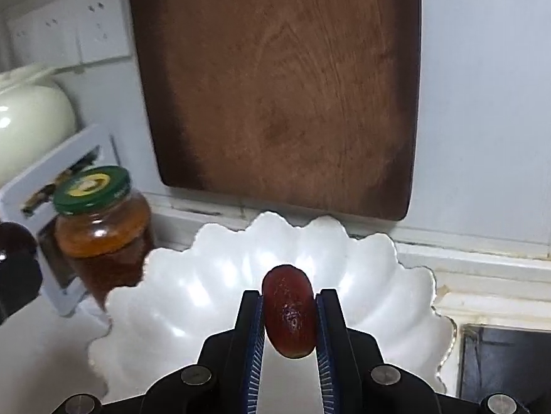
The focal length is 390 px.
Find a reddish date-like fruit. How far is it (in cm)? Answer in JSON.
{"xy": [290, 310], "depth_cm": 11.3}
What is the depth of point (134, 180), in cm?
48.6
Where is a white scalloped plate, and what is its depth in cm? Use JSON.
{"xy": [183, 299], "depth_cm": 36.1}
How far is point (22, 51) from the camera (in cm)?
43.5
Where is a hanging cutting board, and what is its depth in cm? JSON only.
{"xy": [277, 4], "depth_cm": 27.7}
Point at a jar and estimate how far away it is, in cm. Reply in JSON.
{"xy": [103, 233], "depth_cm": 32.4}
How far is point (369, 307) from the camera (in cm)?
34.8
